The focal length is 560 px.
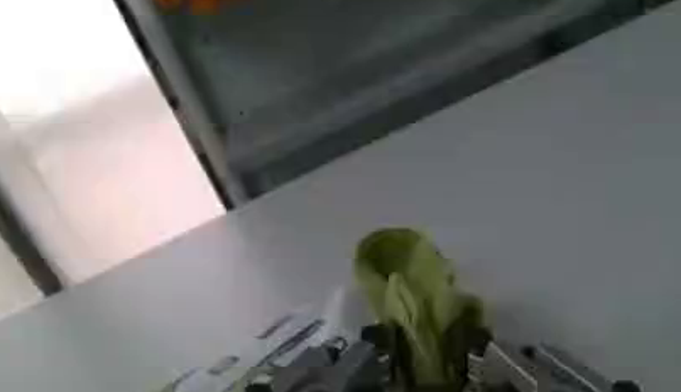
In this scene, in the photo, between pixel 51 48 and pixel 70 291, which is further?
pixel 51 48

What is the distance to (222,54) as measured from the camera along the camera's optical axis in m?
1.446

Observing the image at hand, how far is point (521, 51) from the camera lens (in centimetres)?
152.2

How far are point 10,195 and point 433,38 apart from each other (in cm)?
129.3

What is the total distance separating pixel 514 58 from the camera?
60.29 inches

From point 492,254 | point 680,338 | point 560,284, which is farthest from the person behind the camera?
point 492,254

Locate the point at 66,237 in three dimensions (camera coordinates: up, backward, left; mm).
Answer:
(-126, -1762, 823)

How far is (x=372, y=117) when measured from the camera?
4.912 ft

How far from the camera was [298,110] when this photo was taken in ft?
4.233

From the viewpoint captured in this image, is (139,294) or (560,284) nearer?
(560,284)

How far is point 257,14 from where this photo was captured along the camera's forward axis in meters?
1.431

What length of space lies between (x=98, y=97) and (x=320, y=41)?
2.177 feet

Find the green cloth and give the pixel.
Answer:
(419, 311)

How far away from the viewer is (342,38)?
1482 millimetres

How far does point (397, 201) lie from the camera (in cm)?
45.5

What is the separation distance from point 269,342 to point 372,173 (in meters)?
0.246

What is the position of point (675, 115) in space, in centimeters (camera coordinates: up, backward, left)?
(5.8, -38.3, -24.4)

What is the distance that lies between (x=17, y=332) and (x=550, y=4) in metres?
1.203
